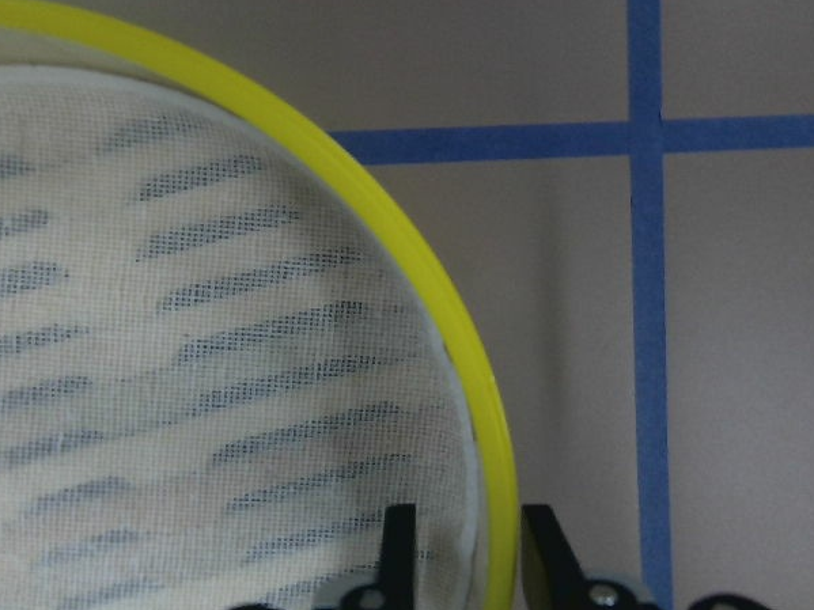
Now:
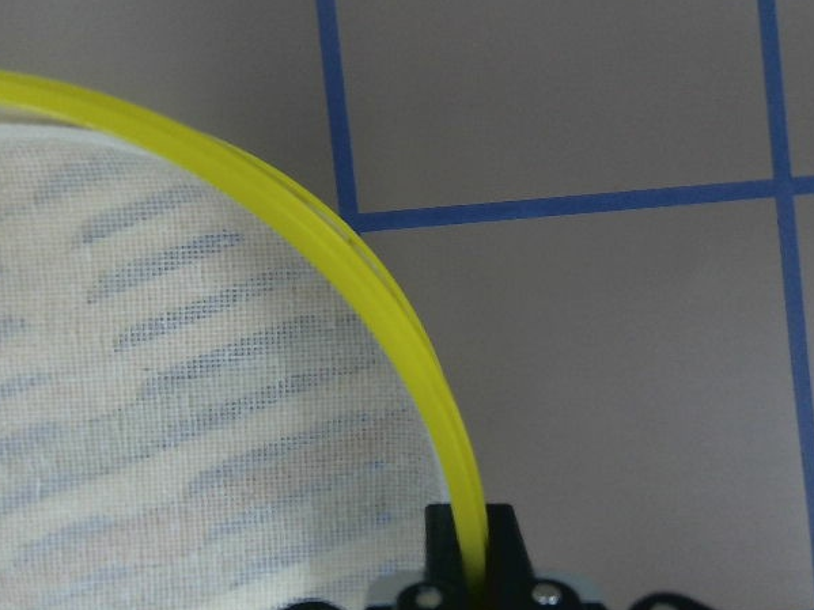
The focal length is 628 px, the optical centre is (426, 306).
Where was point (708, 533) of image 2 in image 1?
out of view
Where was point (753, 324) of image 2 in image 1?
[572, 383]
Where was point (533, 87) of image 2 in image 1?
out of view
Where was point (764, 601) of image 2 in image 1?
out of view
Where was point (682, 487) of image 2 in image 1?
out of view
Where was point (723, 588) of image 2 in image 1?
out of view
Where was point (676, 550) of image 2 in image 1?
out of view
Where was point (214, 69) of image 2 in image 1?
out of view
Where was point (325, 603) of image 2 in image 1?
on the gripper
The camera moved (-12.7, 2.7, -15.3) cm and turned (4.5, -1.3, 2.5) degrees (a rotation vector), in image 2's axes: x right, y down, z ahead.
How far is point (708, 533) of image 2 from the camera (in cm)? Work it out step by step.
Match in image 1: out of view, so can't triangulate
Estimated depth ≈ 34.0 cm
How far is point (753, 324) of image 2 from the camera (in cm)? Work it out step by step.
Match in image 1: (572, 383)
Lens distortion: small
Without the rotation = (572, 383) rotated by (-4.5, 1.3, -2.5) degrees = (593, 427)
Disparity in x = 593 − 753 = -160 px
Pixels from centre = 593 − 426 = 167 px
Depth = (focal length × move right − pixels from centre × move ahead) ÷ disparity = (628 × (-12.7) − 167 × (-15.3)) ÷ (-160) = (-7975.6 − (-2555.1)) ÷ (-160) = -5420.5 ÷ (-160) = 33.9 cm
